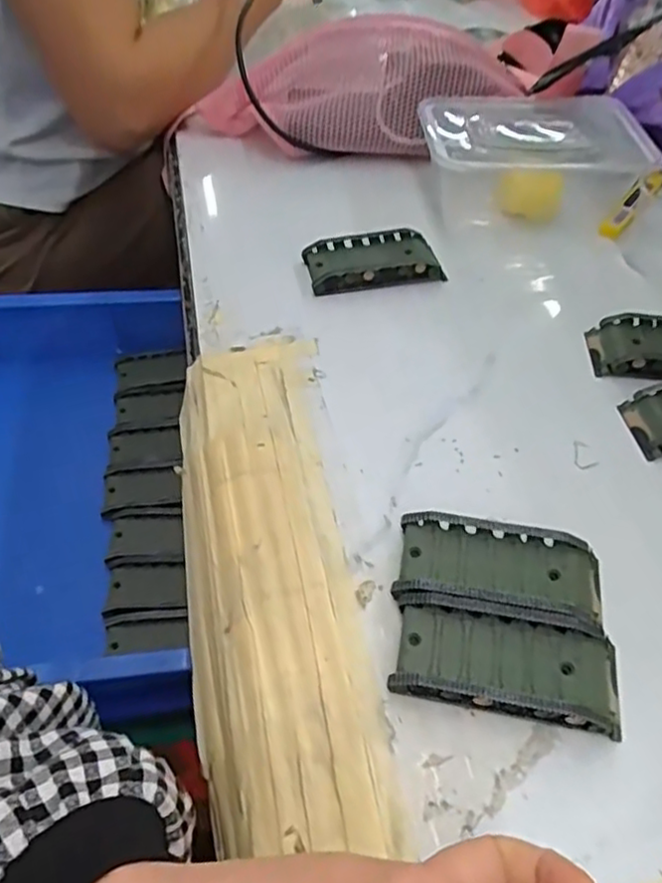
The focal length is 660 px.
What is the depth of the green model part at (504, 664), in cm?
28.7
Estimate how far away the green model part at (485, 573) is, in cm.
31.6
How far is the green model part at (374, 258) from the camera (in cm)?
47.2
